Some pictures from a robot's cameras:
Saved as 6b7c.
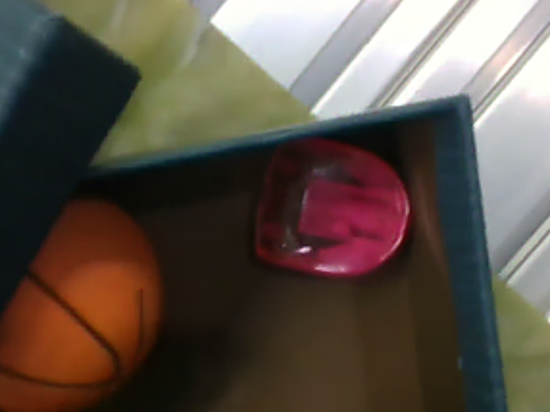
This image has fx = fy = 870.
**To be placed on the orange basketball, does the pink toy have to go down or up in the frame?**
Down

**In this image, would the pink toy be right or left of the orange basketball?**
Right

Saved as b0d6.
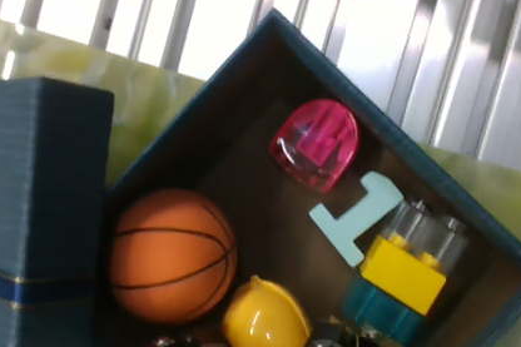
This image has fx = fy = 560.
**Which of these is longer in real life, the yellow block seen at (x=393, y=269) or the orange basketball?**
The orange basketball

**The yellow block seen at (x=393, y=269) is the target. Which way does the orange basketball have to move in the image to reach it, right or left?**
Right

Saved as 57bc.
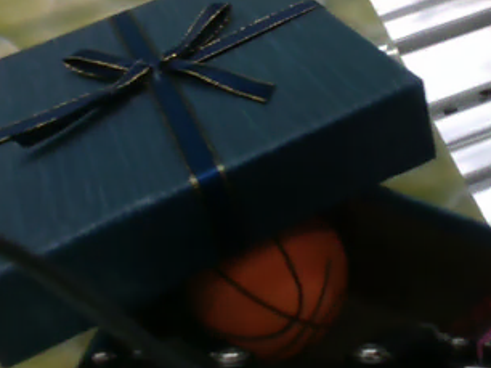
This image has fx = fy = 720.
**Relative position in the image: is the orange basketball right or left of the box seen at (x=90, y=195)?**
Right

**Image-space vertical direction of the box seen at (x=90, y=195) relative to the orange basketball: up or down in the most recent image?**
Up

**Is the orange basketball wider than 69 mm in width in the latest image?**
No

